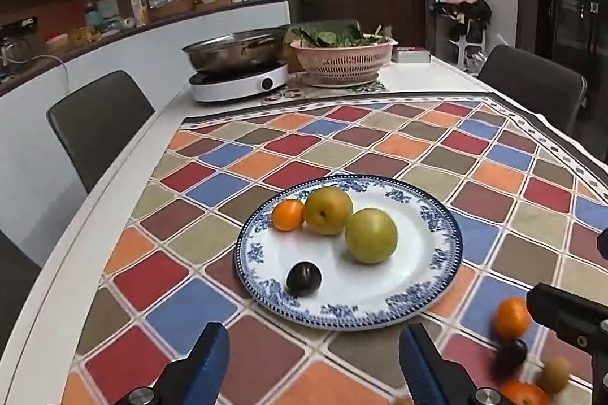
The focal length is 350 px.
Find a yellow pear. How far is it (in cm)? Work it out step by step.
Pixel: (328, 210)
Edges: (313, 233), (339, 188)
Size in the image = sqrt((339 - 313)^2 + (233 - 188)^2) = 52 px
Physical size: about 5.1 cm
Depth = focal length * physical size / size in the image = 350 * 5.1 / 52 = 34.3 cm
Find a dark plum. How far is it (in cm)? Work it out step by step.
Pixel: (304, 279)
Edges: (286, 279), (321, 279)
Size in the image = 321 - 286 = 35 px
Physical size: about 2.9 cm
Depth = focal length * physical size / size in the image = 350 * 2.9 / 35 = 29.0 cm
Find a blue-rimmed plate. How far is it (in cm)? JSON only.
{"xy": [423, 279], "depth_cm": 28.6}
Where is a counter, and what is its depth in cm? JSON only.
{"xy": [53, 286], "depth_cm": 33.1}
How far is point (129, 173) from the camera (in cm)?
52.7
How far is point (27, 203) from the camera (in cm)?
79.1
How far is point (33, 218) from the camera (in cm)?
81.7
